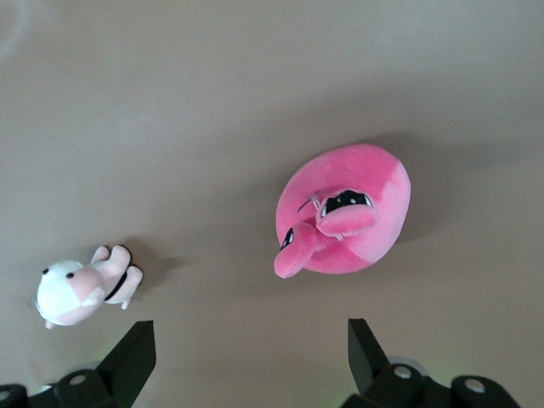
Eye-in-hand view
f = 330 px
**What distance is the pink toy at <345, 223> from the camera at? In millimetres, please.**
306 mm, roughly.

**What's the distance to the point at <66, 330> from the camera position? In millimetres, please.**
893 mm.

**How far are the pink toy at <345, 223> and the point at <286, 384> from each other? In millimetres, please.**
roughly 543 mm

**Range to the point at <395, 254>? In millimetres, please.**
Roughly 503 mm.

**What's the camera's distance to the point at <255, 252>? In millimetres, please.**
It's about 586 mm away.

